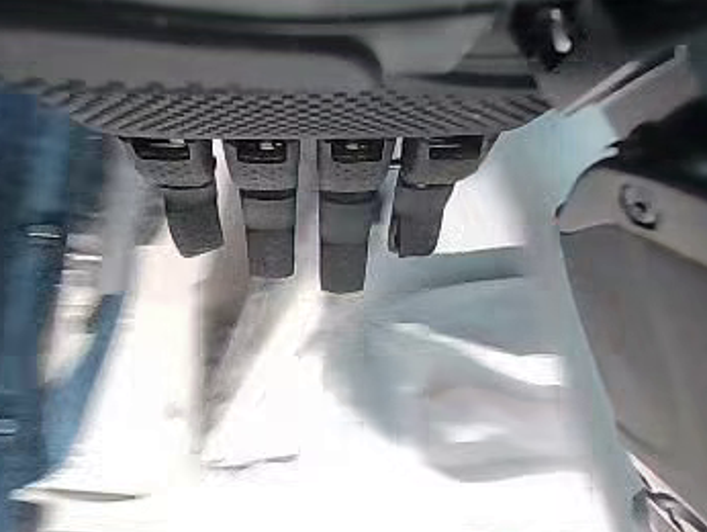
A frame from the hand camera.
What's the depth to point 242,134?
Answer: approx. 83 mm
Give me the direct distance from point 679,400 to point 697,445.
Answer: approx. 8 mm
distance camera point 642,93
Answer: approx. 70 mm
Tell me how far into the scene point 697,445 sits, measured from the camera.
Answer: approx. 89 mm
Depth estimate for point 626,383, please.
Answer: approx. 94 mm
